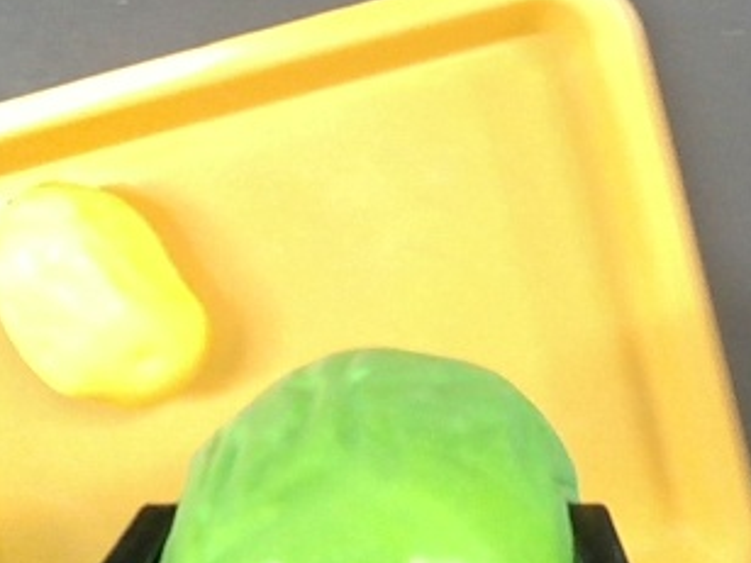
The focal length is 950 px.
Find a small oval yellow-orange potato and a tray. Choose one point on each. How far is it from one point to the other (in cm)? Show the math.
Small oval yellow-orange potato: at (98, 310), depth ≈ 32.2 cm
Tray: at (427, 169), depth ≈ 36.8 cm
Gap across the image ≈ 12.4 cm
Depth gap = 36.8 - 32.2 = 4.6 cm
Straight-line distance = √(gap across the image² + depth gap²) = √(12.4² + 4.6²) = 13.2 cm
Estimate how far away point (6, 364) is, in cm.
36.9
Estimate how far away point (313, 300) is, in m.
0.370
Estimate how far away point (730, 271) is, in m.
0.372
